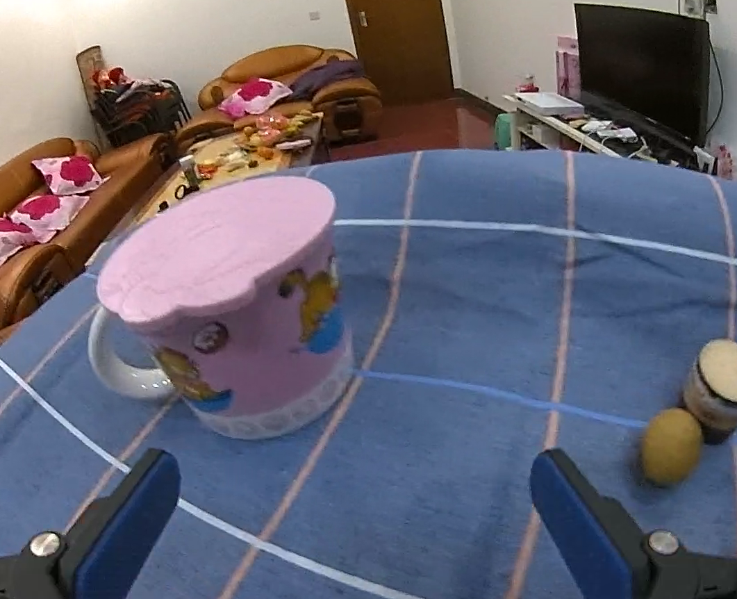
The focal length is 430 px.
Between point x=23, y=187 and point x=241, y=345, the object deeper in the scene is point x=23, y=187.
Weighing point x=96, y=334 against point x=573, y=543 for camera distance, the nearer is point x=573, y=543.
Relative to the camera, point x=351, y=530 sits at a depth of 13.2 centimetres.
The camera sees point x=401, y=547 at a depth of 12.4 centimetres.
Measured in 3D, the distance from point x=573, y=543 to point x=401, y=547 is 6.7 centimetres.
In this image, the depth of point x=681, y=143 is roughly 106.9 centimetres.
